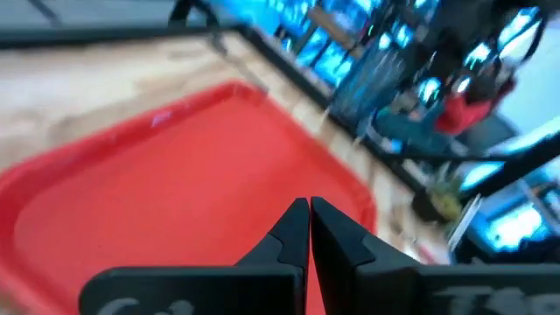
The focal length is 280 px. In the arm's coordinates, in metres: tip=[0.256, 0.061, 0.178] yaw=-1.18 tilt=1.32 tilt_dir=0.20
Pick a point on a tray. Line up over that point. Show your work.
Tray: at (166, 192)
Spot straight below the gripper: below the picture
Offset right in the picture ≈ -0.032 m
Offset up in the picture ≈ 0.145 m
Picture right, in the arm's axes = (cos(yaw), sin(yaw)) = (cos(-1.18), sin(-1.18)) = (0.381, -0.925)
Picture up, in the arm's axes = (-sin(yaw), cos(yaw)) = (0.925, 0.381)
Move = offset right * picture right + offset up * picture up = -0.032 * (0.381, -0.925) + 0.145 * (0.925, 0.381) = (0.122, 0.085) m
New position = tip + move = (0.256, 0.061) + (0.122, 0.085) = (0.378, 0.146) m
Length of the move = sqrt(0.122^2 + 0.085^2) = 0.149 m
Already lined up (within 0.02 m)? 0.149 >= 0.02, so no
